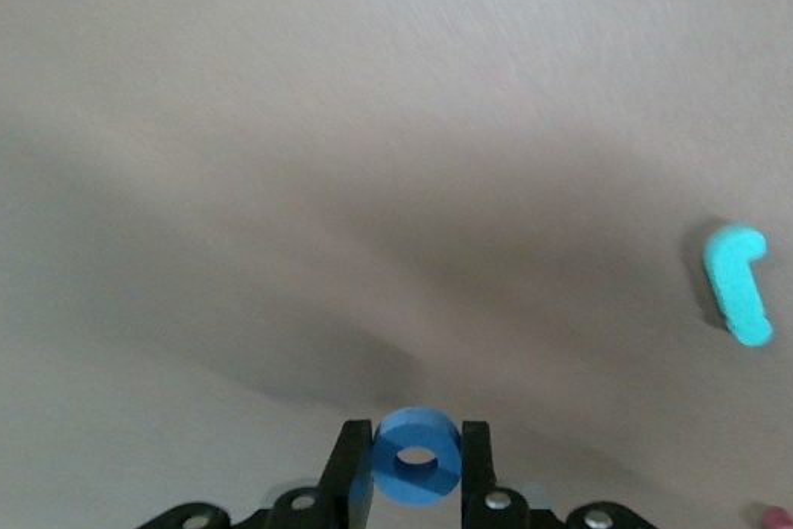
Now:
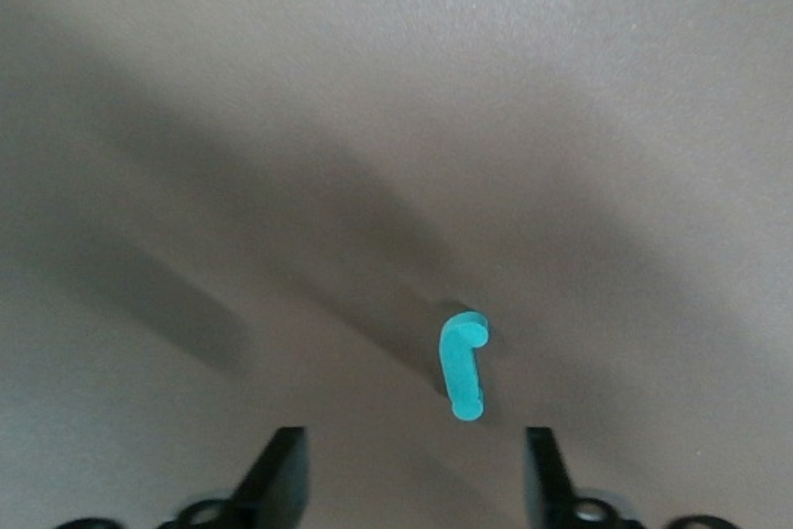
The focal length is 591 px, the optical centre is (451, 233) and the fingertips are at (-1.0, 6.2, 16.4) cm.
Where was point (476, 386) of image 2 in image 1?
[759, 304]
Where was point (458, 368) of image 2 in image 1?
[736, 285]
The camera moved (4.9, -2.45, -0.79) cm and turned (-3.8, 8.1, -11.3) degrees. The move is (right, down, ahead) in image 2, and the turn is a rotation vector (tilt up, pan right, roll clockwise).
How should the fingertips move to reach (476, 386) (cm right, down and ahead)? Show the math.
In image 1: (759, 304)
Lens distortion: small
Corrected for the turn = (759, 304) rotated by (3.8, -8.1, 11.3) degrees = (643, 309)
Shift in x = 643 - 476 = 167 px
Pixels from centre = 643 - 451 = 192 px
Depth = (focal length * move right - pixels from centre * move ahead) / shift = (591 * 4.9 - 192 * (-0.79)) / 167 = (2895.9 - (-151.68)) / 167 = 3047.58 / 167 = 18.2 cm
Right of the camera = (x - centre x) * depth / focal length = (476 - 451) * 18.2 / 591 = 0.8 cm
Down from the camera = (y - centre y) * depth / focal length = (386 - 233) * 18.2 / 591 = 4.7 cm
From the fingertips = (right, down, depth) - fingertips = (0.8, 4.7, 18.2) - (-1.0, 6.2, 16.4) = (1.8, -1.5, 1.8) cm
If I closed now, would that point be between the fingertips? no
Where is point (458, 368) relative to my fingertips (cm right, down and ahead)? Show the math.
In image 1: (736, 285)
Lens distortion: small
Corrected for the turn = (736, 285) rotated by (3.8, -8.1, 11.3) degrees = (627, 288)
Shift in x = 627 - 458 = 169 px
Pixels from centre = 627 - 451 = 176 px
Depth = (focal length * move right - pixels from centre * move ahead) / shift = (591 * 4.9 - 176 * (-0.79)) / 169 = (2895.9 - (-139.04)) / 169 = 3034.94 / 169 = 18.0 cm
Right of the camera = (x - centre x) * depth / focal length = (458 - 451) * 18.0 / 591 = 0.2 cm
Down from the camera = (y - centre y) * depth / focal length = (368 - 233) * 18.0 / 591 = 4.1 cm
From the fingertips = (right, down, depth) - fingertips = (0.2, 4.1, 18.0) - (-1.0, 6.2, 16.4) = (1.2, -2.1, 1.6) cm
If I closed now, would that point be between the fingertips? no
